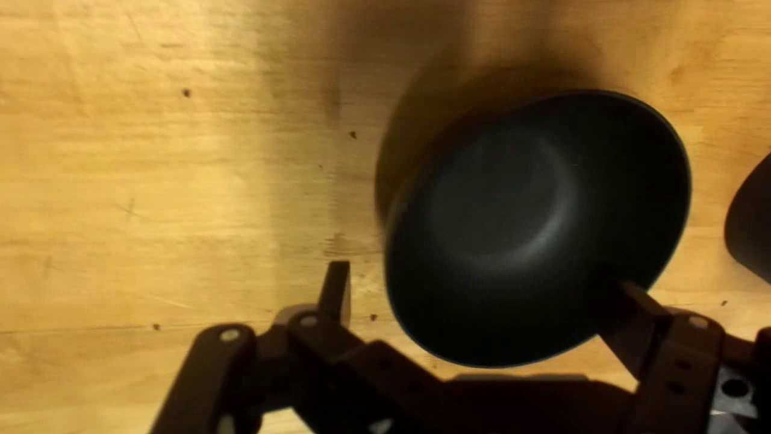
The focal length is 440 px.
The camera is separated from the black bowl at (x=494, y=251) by 31.3cm.
